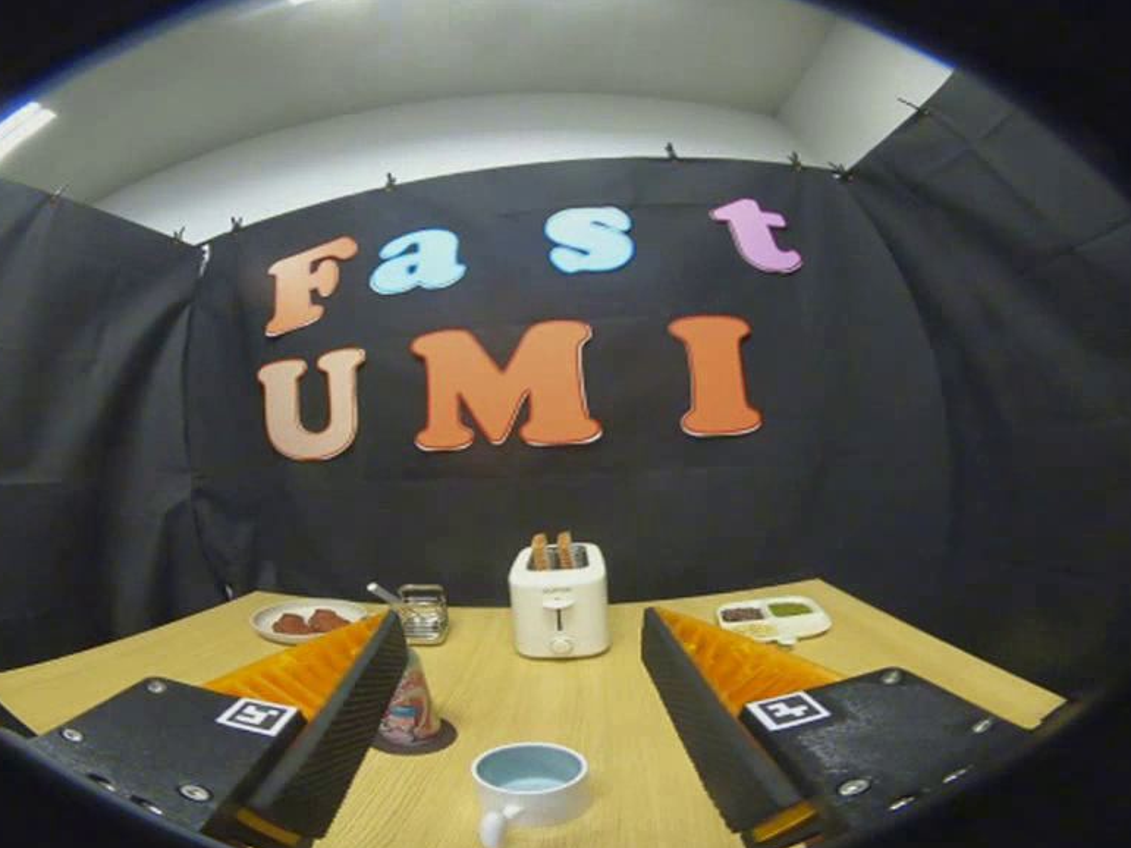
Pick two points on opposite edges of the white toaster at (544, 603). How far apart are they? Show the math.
Physical span ≈ 13.1 cm
Edges: (511, 606), (606, 598)
Span in pixels = √((606 − 511)² + (606 − 598)²) = 95 px
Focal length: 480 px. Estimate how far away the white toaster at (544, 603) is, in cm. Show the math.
Depth = focal length × physical span / span in pixels = 480 × 13.1 / 95 = 66.2 cm
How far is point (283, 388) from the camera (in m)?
1.240
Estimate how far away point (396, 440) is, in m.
1.118
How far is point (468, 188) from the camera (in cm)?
112.5
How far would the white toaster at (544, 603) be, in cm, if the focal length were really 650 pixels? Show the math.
Depth = focal length × physical span / span in pixels = 650 × 13.1 / 95 = 89.6 cm
